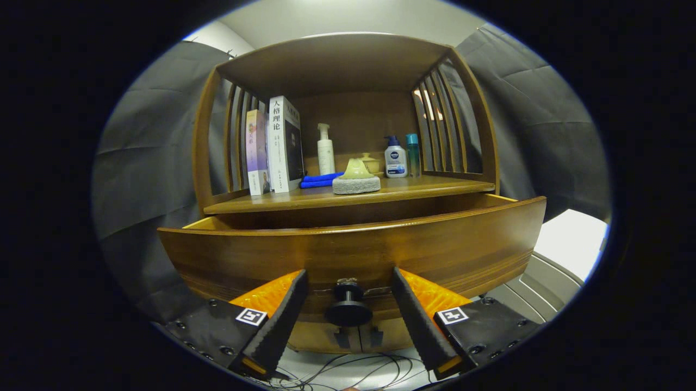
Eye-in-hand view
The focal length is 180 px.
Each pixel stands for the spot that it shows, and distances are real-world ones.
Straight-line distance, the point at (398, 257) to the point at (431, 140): 452 mm.
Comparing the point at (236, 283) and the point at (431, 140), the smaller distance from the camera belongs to the point at (236, 283).
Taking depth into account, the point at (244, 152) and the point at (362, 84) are 433 mm apart.
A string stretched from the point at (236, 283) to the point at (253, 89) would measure 569 mm.
